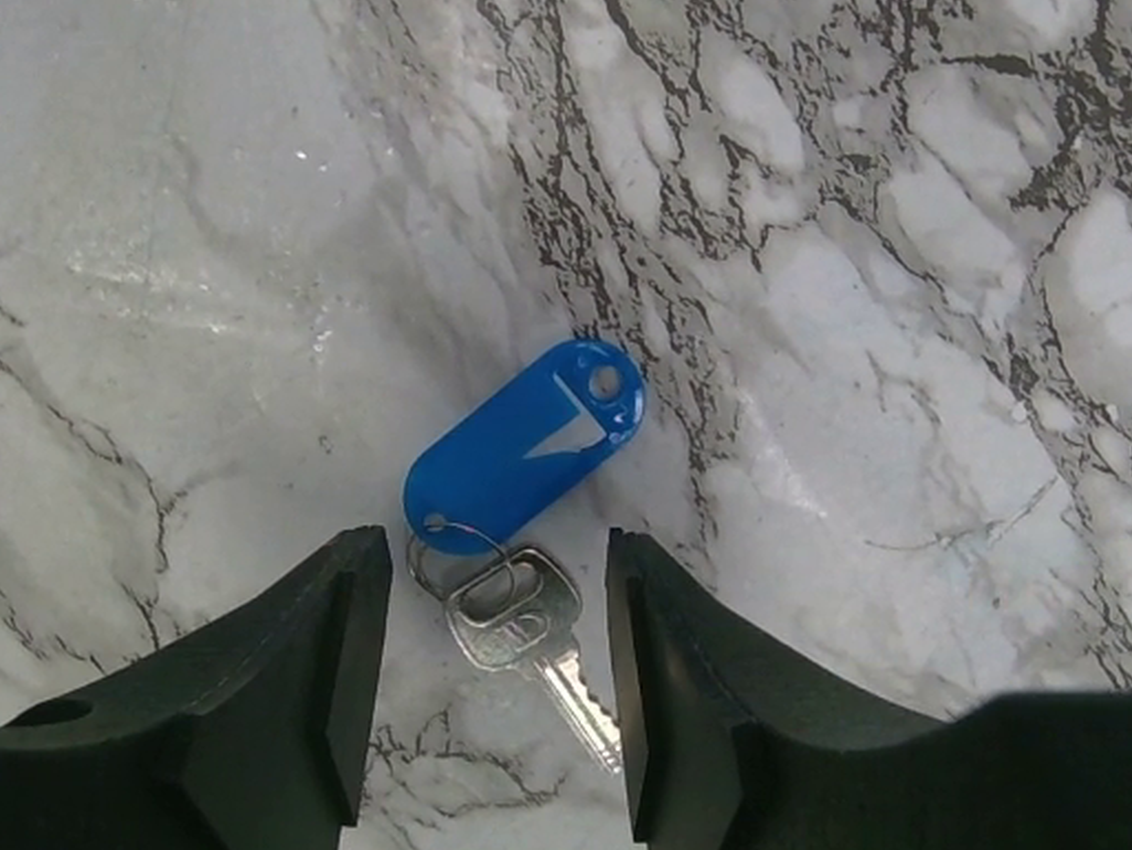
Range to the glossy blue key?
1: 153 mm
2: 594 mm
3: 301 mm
1
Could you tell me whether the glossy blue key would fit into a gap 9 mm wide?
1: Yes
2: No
2
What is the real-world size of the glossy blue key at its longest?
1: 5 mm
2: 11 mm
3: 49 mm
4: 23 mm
3
